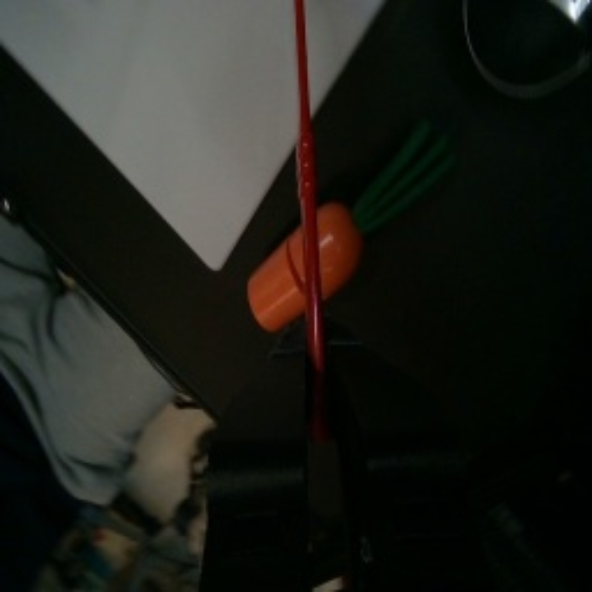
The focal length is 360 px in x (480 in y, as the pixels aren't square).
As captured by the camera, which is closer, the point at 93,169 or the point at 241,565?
the point at 241,565

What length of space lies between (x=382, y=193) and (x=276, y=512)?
6.44 inches

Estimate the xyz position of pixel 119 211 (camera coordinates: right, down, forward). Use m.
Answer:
(-0.138, -0.049, 0.277)

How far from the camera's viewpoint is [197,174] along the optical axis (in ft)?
0.789

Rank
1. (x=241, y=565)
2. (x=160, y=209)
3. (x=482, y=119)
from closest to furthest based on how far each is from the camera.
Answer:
(x=241, y=565) → (x=482, y=119) → (x=160, y=209)

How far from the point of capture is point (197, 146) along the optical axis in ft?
0.757

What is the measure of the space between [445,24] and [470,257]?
0.097m

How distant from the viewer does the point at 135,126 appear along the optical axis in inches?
9.35

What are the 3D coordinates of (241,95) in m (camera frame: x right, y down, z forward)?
(-0.033, -0.087, 0.208)

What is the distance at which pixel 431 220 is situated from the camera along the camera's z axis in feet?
0.688

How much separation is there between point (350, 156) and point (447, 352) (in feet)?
0.402

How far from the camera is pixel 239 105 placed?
211mm

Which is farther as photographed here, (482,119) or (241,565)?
(482,119)

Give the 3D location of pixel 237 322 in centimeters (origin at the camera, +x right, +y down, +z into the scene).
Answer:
(-5.0, 1.6, 29.6)

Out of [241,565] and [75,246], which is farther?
[75,246]

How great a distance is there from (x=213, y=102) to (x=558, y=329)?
232 mm

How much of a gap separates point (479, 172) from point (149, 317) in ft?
0.905

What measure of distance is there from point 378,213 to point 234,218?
0.098m

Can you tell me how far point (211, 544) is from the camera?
67 mm

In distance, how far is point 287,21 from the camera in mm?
184

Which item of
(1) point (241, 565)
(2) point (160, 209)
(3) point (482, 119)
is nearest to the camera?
(1) point (241, 565)

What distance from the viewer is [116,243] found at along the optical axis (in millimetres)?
295

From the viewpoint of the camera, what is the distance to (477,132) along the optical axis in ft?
0.598
